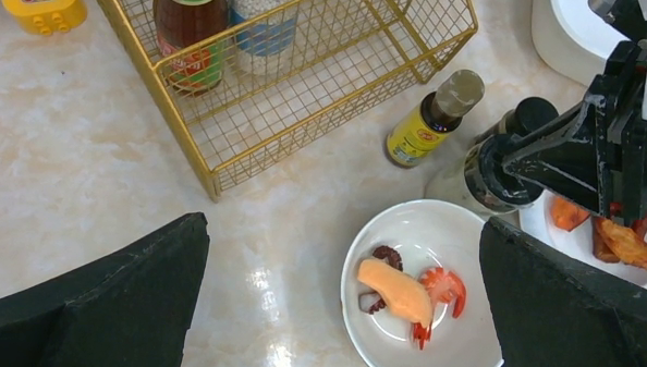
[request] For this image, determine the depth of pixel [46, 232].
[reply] 41.3 cm
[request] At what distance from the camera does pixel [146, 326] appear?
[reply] 10.7 cm
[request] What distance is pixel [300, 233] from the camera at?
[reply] 44.8 cm
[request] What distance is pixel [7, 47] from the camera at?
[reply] 44.5 cm
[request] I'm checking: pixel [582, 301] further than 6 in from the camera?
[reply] no
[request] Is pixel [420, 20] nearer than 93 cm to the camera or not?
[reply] yes
